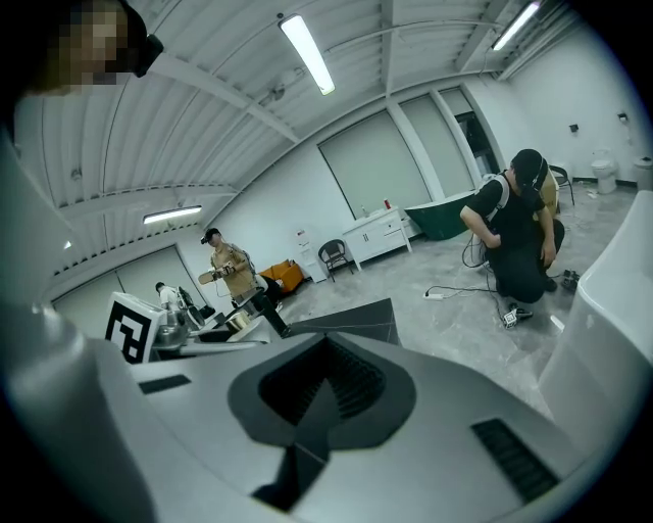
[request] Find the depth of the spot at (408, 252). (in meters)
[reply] 2.432 meters.
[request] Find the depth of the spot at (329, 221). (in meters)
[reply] 3.130 meters.
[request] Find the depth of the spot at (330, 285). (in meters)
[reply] 2.774 meters.
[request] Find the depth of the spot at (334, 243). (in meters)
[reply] 3.041 meters.
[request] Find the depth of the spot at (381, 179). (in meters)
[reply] 2.697 meters.
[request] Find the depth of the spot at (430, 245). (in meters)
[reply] 2.268 meters.
